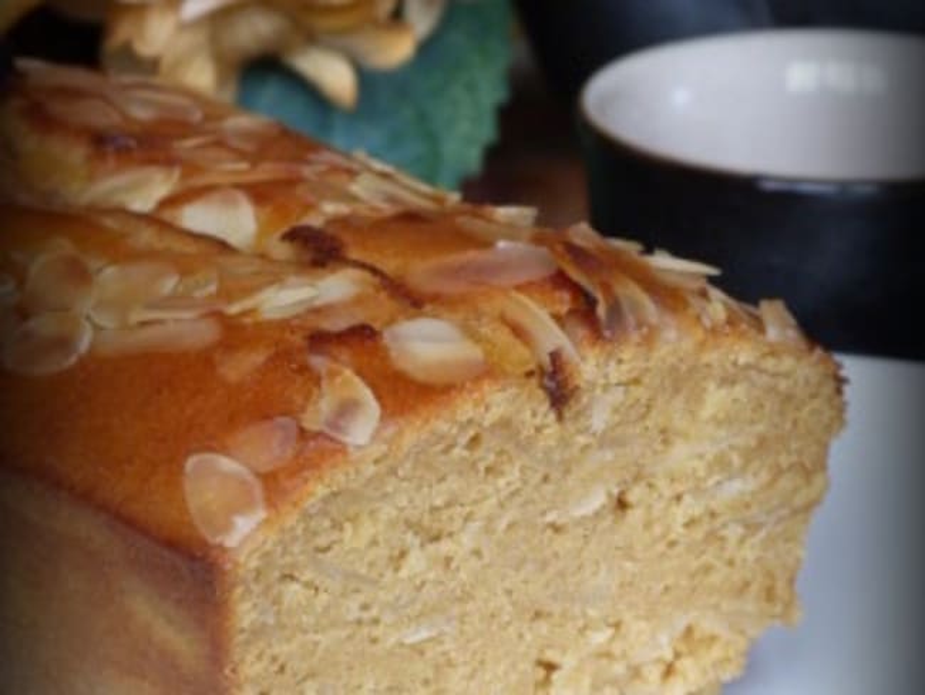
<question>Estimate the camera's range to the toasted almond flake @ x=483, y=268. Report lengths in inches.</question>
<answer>16.8 inches.</answer>
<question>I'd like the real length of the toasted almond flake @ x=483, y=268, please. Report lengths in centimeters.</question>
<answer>1.9 centimeters.</answer>
